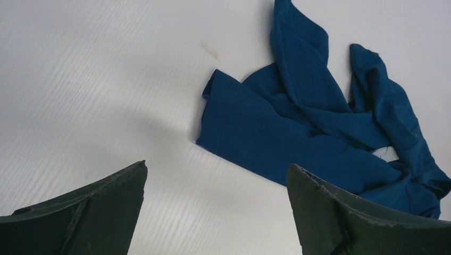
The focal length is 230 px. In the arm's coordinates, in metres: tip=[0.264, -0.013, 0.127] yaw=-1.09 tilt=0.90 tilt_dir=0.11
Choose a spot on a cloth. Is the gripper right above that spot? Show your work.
Cloth: pixel (281, 119)
Spot straight below the gripper: (178, 149)
Gap right in the image ~ 0.123 m
Gap up in the image ~ 0.033 m
Image right, in the arm's axes = (cos(yaw), sin(yaw)) = (cos(-1.09), sin(-1.09)) = (0.462, -0.887)
Image up, in the arm's axes = (-sin(yaw), cos(yaw)) = (0.887, 0.462)
Move = gap right * image right + gap up * image up = 0.123 * (0.462, -0.887) + 0.033 * (0.887, 0.462) = (0.086, -0.094) m
New position = tip + move = (0.264, -0.013) + (0.086, -0.094) = (0.350, -0.107) m
Distance to move = sqrt(0.086**2 + (-0.094)**2) = 0.127 m
Lined up (within 0.02 m)? 0.127 >= 0.02, so no
